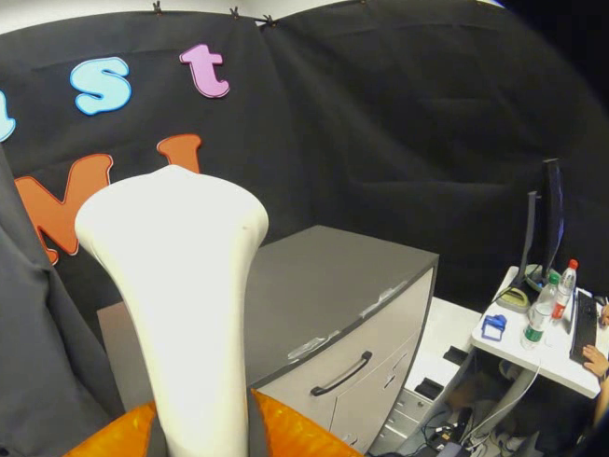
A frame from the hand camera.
From the viewpoint of this photo, the grey cabinet at (339, 317) is 39.1 centimeters away.
The distance between the lens and the white garment steamer at (180, 298) is 10.1 centimeters.
distance from the white garment steamer at (180, 298) to the grey cabinet at (339, 317) is roughly 32.3 centimeters
Of the spot at pixel (144, 216) and the spot at pixel (394, 236), the more distant from the viewpoint is the spot at pixel (394, 236).
The estimated depth of the spot at pixel (40, 412) from the camera is 16.6 centimeters.
